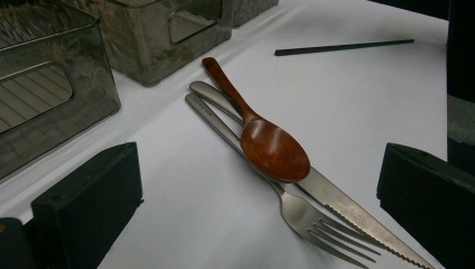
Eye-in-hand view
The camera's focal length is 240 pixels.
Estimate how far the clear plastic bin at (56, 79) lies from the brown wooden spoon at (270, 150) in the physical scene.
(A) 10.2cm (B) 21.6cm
(B) 21.6cm
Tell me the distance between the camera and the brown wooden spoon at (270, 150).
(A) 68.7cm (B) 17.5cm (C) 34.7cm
(B) 17.5cm
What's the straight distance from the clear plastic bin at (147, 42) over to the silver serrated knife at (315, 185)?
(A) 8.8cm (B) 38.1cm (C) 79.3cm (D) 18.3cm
(D) 18.3cm
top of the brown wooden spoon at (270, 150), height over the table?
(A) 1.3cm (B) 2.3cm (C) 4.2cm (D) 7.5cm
(B) 2.3cm
